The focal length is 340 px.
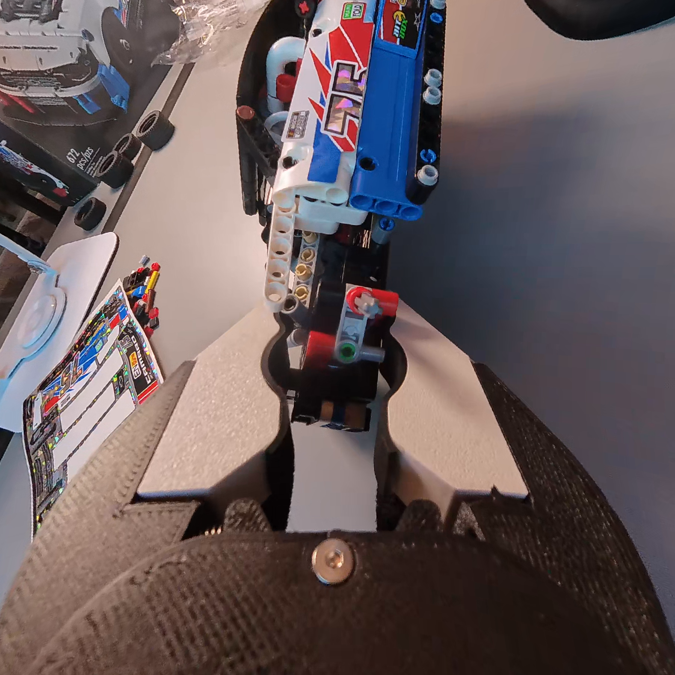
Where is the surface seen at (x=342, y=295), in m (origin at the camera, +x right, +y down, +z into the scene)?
(0.001, -0.013, 0.101)

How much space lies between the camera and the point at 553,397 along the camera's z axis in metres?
0.143

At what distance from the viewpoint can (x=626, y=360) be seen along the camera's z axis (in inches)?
5.36

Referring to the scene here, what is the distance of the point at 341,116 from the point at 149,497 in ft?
0.374

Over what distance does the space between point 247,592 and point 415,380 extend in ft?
0.188

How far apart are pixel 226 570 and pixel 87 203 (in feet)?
1.766

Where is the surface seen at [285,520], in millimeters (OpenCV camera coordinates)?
(-26, 92, 178)

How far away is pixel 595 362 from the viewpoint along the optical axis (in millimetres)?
141

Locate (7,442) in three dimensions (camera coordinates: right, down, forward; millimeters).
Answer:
(-321, 101, 338)

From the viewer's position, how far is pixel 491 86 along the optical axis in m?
0.214

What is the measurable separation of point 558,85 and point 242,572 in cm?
26.7

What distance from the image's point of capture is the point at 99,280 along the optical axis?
14.36 inches

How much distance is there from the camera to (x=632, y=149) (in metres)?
0.162

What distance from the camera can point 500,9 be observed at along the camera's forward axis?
0.234 m

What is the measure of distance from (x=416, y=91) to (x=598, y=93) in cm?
14.1

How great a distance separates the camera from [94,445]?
0.878 ft

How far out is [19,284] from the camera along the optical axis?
8.081 feet

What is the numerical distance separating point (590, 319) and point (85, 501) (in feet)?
0.583
